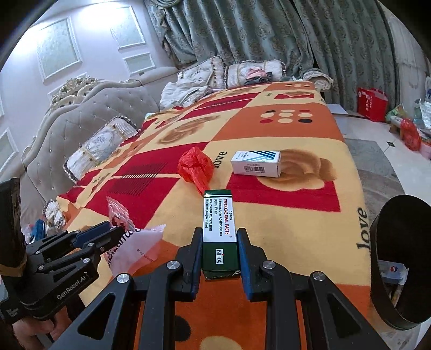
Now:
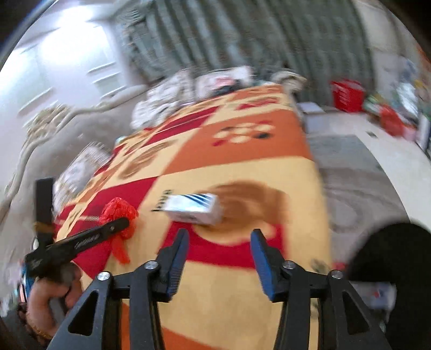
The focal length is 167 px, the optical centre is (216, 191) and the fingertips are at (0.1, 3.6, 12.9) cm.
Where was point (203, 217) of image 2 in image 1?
[271, 167]
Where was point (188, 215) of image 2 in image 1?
[256, 166]
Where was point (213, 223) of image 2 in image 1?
[276, 175]
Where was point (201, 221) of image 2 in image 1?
[265, 173]
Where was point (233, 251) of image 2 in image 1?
[296, 195]
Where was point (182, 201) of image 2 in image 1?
[250, 155]
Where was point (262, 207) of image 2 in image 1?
[316, 169]
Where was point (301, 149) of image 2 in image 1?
[338, 135]
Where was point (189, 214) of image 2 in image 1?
[258, 164]
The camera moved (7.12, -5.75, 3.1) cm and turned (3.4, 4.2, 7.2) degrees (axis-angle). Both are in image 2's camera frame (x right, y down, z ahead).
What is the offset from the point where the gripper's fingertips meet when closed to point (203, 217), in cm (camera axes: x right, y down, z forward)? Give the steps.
Match in image 1: (271, 167)
Lens distortion: small
With the camera's turn undone = (271, 167) rotated by (-3.4, -4.2, -7.2) degrees = (255, 172)
Parallax in x = 255 - 203 = 52 px
Pixels from centre = 255 - 216 = 39 px
Depth = (focal length * move right - pixels from centre * move ahead) / parallax = (167 * 7.12 - 39 * 3.1) / 52 = (1189.04 - 120.9) / 52 = 1068.14 / 52 = 20.5 cm
Right of the camera = (x - centre x) * depth / focal length = (203 - 216) * 20.5 / 167 = -1.6 cm
Down from the camera = (y - centre y) * depth / focal length = (217 - 191) * 20.5 / 167 = 3.2 cm
Offset = (right, down, depth) - fingertips = (-1.6, 3.2, 20.5) - (0.1, 3.6, 12.9) = (-1.7, -0.4, 7.6) cm
Between the fingers? no
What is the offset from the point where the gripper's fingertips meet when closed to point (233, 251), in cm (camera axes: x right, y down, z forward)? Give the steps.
Match in image 1: (296, 195)
Lens distortion: small
With the camera's turn undone = (296, 195) rotated by (-3.4, -4.2, -7.2) degrees = (282, 196)
Parallax in y = 196 - 251 = -55 px
Pixels from centre = 196 - 191 = 5 px
Depth = (focal length * move down - pixels from centre * move ahead) / parallax = (167 * (-5.75) - 5 * 3.1) / (-55) = (-960.25 - 15.5) / (-55) = -975.75 / (-55) = 17.7 cm
Right of the camera ~ 1.9 cm
Down from the camera ~ 6.7 cm
Offset = (right, down, depth) - fingertips = (1.9, 6.7, 17.7) - (0.1, 3.6, 12.9) = (1.8, 3.1, 4.8) cm
Between the fingers? no
